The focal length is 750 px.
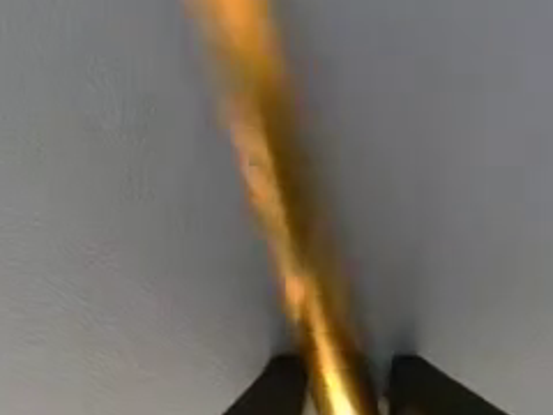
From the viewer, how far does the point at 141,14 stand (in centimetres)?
8.6

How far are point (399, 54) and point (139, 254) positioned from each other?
0.142 feet

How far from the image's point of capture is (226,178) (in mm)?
96

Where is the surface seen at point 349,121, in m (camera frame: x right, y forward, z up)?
(0.009, 0.093, 0.010)

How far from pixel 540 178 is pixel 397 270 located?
2.2cm

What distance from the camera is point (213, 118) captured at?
9.2 centimetres

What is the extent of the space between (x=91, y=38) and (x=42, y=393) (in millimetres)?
57

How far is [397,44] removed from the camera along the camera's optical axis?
0.088 m

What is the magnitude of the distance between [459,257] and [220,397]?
4.2 centimetres

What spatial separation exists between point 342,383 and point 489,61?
4.9cm

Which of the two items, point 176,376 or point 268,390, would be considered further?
point 176,376

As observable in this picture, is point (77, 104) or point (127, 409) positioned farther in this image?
point (127, 409)

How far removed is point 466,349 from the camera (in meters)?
0.109

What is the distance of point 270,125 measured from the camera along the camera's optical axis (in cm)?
9.3

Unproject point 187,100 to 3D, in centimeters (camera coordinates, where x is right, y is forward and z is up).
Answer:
(-1.1, 9.1, 1.3)

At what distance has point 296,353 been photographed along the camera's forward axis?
109 mm

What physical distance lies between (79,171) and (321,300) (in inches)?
1.42

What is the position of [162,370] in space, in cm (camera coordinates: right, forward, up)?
(-1.7, 11.2, -2.5)

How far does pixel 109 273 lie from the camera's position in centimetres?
10.3

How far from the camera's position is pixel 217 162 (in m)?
0.095

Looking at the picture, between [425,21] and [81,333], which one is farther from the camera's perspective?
[81,333]
